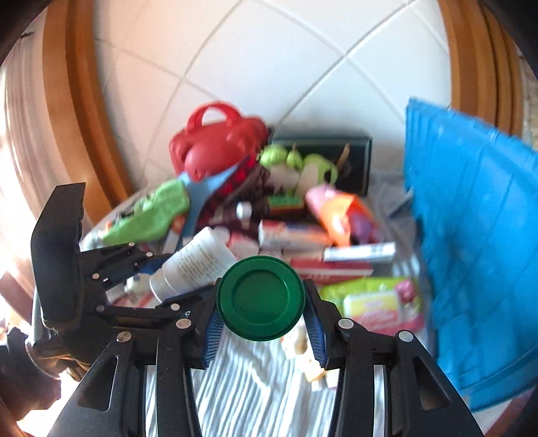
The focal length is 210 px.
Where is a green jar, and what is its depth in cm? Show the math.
Pixel: (261, 298)
Edges: (229, 267), (291, 329)
Apparent span = √((291 − 229)² + (329 − 267)²) = 88 px
Physical span ≈ 4.3 cm
Distance from the camera = focal length × physical span ÷ apparent span = 210 × 4.3 ÷ 88 = 10.3 cm
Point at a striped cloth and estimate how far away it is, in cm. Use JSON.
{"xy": [252, 387], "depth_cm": 21.5}
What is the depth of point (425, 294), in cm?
24.9
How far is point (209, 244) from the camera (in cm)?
15.9
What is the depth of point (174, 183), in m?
0.39
